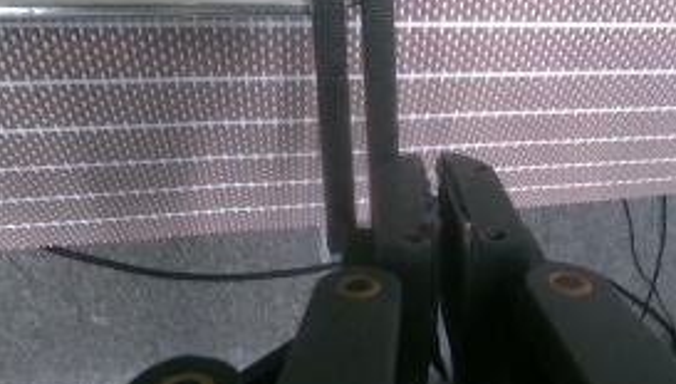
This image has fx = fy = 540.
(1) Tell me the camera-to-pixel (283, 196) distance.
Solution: About 15.9 centimeters.
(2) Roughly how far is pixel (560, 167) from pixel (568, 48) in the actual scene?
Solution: About 4.7 centimeters.
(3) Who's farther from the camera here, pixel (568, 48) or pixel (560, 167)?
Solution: Pixel (560, 167).
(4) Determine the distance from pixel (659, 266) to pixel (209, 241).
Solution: About 85.4 centimeters.
